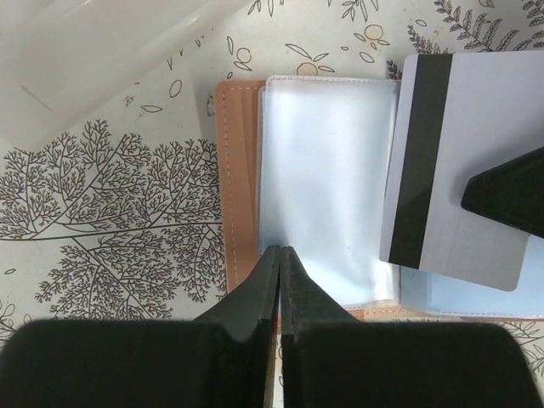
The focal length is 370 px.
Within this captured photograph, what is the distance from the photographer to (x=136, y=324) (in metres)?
0.03

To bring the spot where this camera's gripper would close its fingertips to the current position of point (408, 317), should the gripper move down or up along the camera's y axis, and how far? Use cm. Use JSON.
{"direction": "down", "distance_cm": 3.0}

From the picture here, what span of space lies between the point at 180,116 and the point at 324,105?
57 millimetres

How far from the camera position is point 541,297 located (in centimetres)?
13.2

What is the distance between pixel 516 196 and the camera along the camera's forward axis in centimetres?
12.0

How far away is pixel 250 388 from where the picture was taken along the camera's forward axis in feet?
0.18

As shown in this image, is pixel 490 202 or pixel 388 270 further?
pixel 388 270

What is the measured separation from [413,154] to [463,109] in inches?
0.94

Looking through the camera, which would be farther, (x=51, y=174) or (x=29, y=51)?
(x=51, y=174)

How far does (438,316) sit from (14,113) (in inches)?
6.67

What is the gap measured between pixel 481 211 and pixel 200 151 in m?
0.11

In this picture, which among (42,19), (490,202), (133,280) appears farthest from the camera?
(133,280)

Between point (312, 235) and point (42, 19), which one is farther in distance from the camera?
point (312, 235)

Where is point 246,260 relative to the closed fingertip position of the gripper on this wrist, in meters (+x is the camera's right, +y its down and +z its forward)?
(-0.014, 0.003, 0.000)

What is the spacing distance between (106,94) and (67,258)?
70 millimetres

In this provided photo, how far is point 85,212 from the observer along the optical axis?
0.476 feet

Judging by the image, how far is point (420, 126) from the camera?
5.52 inches

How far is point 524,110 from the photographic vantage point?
0.12m

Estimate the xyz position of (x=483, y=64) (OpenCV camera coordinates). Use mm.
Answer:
(76, -50, 127)

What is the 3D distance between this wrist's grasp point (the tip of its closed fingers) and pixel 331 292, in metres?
0.03

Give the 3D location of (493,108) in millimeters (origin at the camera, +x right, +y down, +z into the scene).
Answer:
(79, -34, 127)

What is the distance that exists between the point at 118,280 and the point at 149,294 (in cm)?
1.3

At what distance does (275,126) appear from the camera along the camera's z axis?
0.14 meters

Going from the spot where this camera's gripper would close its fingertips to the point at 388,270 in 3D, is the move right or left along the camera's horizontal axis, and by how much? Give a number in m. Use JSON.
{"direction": "right", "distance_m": 0.046}

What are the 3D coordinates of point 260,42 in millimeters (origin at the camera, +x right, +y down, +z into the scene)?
(-4, -65, 148)

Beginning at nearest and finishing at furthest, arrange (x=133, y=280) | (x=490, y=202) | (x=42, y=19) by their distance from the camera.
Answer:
(x=42, y=19)
(x=490, y=202)
(x=133, y=280)

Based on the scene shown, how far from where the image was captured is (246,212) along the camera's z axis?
146 millimetres
